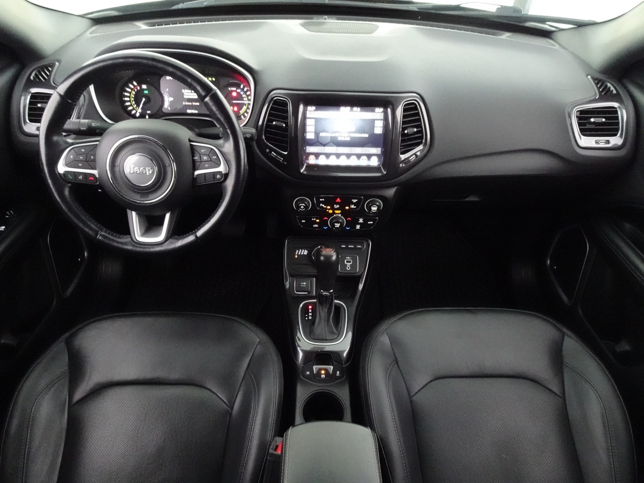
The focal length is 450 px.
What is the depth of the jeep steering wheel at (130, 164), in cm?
83.4
